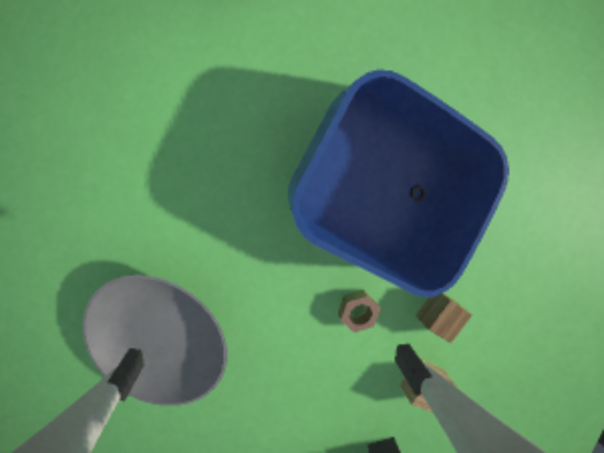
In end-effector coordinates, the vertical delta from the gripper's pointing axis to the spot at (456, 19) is 21 cm up.
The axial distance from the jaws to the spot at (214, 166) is 18 cm.
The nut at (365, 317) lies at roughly 31 cm from the camera.
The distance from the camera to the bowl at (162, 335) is 31 cm.
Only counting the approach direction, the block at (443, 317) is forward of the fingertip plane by 14 cm.
